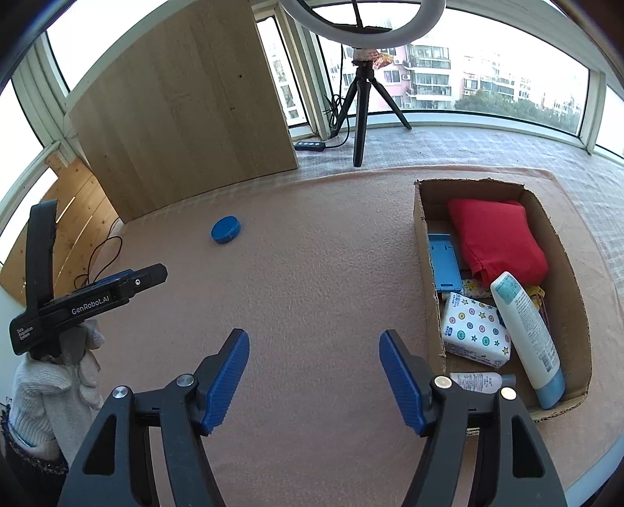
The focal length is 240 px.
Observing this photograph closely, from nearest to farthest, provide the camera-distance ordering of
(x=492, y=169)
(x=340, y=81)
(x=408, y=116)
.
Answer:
(x=492, y=169)
(x=340, y=81)
(x=408, y=116)

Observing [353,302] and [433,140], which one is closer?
[353,302]

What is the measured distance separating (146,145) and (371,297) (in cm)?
52.9

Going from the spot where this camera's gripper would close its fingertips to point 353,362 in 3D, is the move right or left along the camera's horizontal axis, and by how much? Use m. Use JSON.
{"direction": "right", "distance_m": 0.038}

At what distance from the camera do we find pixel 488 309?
176 millimetres

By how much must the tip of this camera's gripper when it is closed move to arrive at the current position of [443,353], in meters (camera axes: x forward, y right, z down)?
(0.012, 0.088, 0.021)

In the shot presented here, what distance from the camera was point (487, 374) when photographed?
15.3 cm

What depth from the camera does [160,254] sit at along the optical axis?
0.390m

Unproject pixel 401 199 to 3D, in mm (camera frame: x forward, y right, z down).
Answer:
(314, 125, -100)

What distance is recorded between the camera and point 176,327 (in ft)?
0.947

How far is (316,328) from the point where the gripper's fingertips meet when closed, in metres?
0.118

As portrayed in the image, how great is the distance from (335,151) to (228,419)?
469 millimetres

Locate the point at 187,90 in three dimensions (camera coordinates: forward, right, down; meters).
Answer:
(0.297, -0.227, -0.324)

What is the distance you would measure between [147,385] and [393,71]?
73.1cm

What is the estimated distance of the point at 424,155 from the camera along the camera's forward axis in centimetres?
36.7

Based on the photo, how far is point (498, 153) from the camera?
1.103 feet

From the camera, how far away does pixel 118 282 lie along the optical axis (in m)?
0.145

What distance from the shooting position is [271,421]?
200 millimetres

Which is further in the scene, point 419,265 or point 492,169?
point 492,169

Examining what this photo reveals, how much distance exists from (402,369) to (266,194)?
370mm

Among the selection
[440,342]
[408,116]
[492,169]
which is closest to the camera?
[440,342]

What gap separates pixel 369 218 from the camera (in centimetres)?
30.9

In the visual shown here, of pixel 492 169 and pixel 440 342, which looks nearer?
pixel 440 342

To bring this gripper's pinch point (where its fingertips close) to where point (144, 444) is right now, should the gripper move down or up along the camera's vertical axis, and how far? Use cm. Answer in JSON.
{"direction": "down", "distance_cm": 2.6}

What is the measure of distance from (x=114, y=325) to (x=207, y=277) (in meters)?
0.235

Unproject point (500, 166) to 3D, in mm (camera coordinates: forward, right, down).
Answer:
(313, 346, -192)

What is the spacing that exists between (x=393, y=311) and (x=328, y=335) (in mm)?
71
